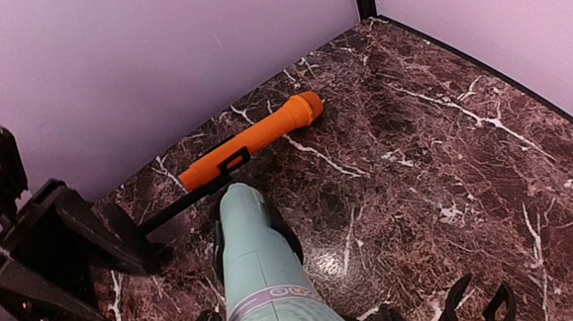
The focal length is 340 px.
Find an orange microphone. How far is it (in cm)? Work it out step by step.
Position in the image: (304, 107)
Opposite edges: (180, 179), (320, 99)
Span in the image = sqrt((320 - 180)**2 + (179 - 99)**2) = 161 px
Physical span ~ 22.7 cm
Distance from the camera = focal length * physical span / span in the image = 340 * 22.7 / 161 = 47.9 cm
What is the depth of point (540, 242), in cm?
30.8
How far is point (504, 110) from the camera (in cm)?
42.9
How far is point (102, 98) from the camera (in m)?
0.497
